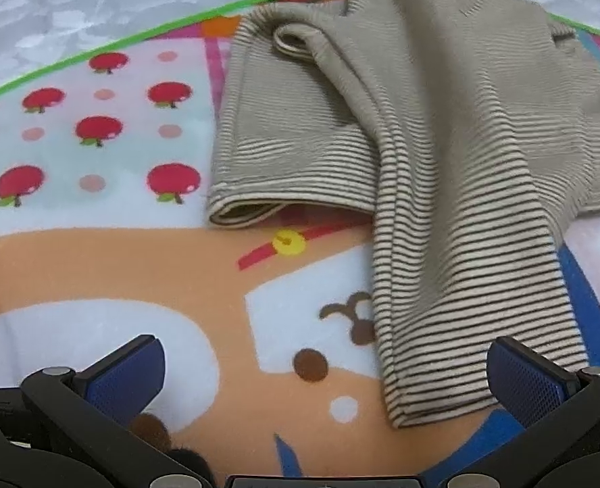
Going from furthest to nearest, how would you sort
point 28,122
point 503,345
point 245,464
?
point 28,122, point 245,464, point 503,345

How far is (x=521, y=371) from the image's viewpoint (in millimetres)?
113

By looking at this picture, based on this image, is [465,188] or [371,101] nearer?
[465,188]

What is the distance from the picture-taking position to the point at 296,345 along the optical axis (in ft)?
0.746

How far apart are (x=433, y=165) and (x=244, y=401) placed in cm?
14.7

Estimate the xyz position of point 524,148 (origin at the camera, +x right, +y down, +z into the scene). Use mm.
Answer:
(130, -55, 270)

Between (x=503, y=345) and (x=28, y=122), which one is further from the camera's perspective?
(x=28, y=122)

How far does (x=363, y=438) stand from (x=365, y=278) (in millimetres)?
82

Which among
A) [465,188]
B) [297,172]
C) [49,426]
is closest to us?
[49,426]

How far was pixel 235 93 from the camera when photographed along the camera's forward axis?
0.321 metres

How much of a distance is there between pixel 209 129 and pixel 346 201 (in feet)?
0.366

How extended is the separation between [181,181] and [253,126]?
2.22 inches

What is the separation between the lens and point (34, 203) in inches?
9.77

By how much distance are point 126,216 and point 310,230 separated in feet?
0.322

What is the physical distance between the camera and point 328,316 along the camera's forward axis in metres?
0.238

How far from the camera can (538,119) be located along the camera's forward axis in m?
0.283

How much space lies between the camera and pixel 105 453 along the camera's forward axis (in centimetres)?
7.0

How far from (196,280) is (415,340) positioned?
10.5cm

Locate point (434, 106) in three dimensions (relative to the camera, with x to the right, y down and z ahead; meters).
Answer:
(0.073, -0.075, 0.262)

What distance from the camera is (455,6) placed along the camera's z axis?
0.296 meters

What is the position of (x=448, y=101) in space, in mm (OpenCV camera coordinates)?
(77, -74, 248)

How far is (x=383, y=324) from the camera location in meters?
0.227

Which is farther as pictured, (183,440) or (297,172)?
(297,172)
